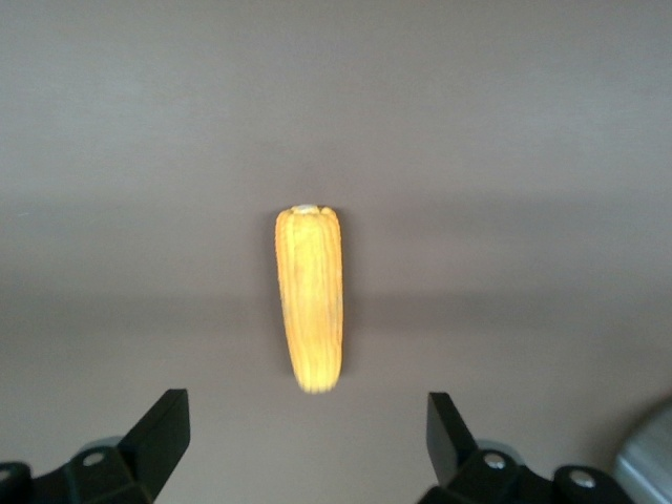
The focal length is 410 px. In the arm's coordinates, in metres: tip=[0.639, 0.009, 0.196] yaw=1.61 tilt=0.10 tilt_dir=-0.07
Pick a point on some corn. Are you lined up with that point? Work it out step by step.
Corn: pixel (310, 299)
Spot straight below the gripper: (324, 289)
Gap right in the picture ~ -0.010 m
Gap up in the picture ~ -0.007 m
Picture right, in the arm's axes = (cos(yaw), sin(yaw)) = (cos(1.61), sin(1.61)) = (-0.039, 0.999)
Picture up, in the arm's axes = (-sin(yaw), cos(yaw)) = (-0.999, -0.039)
Move = gap right * picture right + gap up * picture up = -0.010 * (-0.039, 0.999) + (-0.007) * (-0.999, -0.039) = (0.007, -0.010) m
New position = tip + move = (0.639, 0.009) + (0.007, -0.010) = (0.646, -0.001) m
Length of the move = sqrt(0.007**2 + (-0.010)**2) = 0.012 m
Lined up (within 0.02 m)? 0.012 < 0.02, so yes
